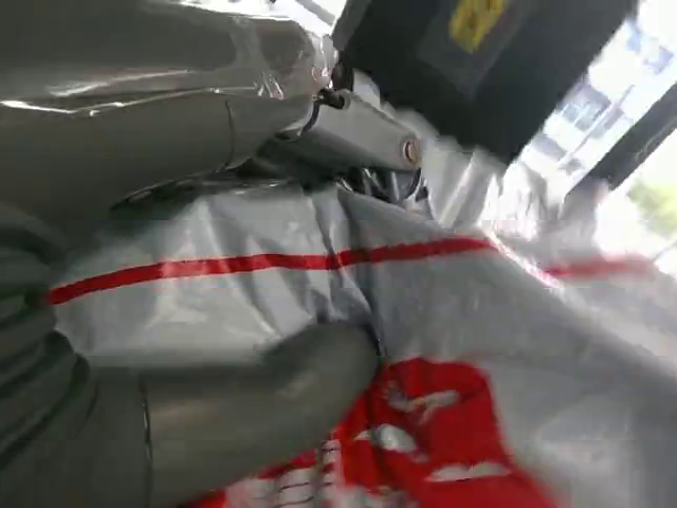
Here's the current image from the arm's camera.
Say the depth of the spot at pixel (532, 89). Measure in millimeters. 272 mm
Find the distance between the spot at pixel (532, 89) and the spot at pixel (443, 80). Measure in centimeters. 5.7 cm
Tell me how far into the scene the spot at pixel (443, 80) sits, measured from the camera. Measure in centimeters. 29.4 cm
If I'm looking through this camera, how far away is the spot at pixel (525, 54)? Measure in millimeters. 269 mm
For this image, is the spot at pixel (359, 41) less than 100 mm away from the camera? no
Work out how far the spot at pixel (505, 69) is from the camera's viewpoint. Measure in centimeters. 27.6 cm
